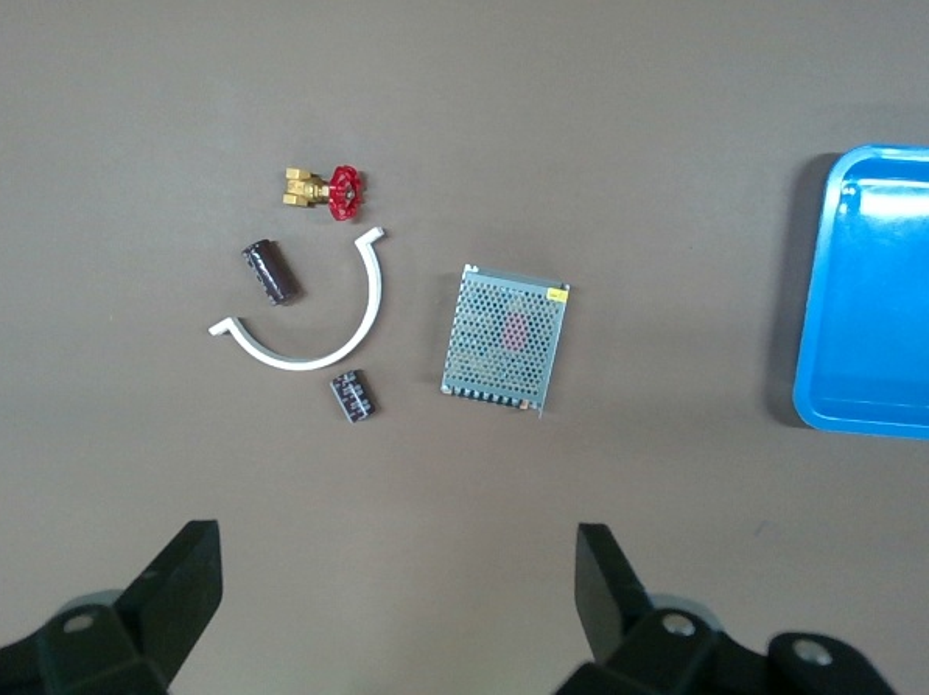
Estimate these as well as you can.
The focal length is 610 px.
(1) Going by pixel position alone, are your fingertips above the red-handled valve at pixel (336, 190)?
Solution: No.
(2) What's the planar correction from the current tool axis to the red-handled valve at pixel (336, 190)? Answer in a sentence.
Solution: Aiming the tool tip at the red-handled valve at pixel (336, 190) without moving forward requires 8.1 centimeters to the left and 15.4 centimeters up.
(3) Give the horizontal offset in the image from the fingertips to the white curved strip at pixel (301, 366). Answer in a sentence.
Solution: Laterally, the white curved strip at pixel (301, 366) lies away from the gripper tips by 12.4 centimeters to the left.
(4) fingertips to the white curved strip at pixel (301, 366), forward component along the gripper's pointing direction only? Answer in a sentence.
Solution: Only counting the approach direction, the white curved strip at pixel (301, 366) is forward of the fingertip plane by 43.2 centimeters.
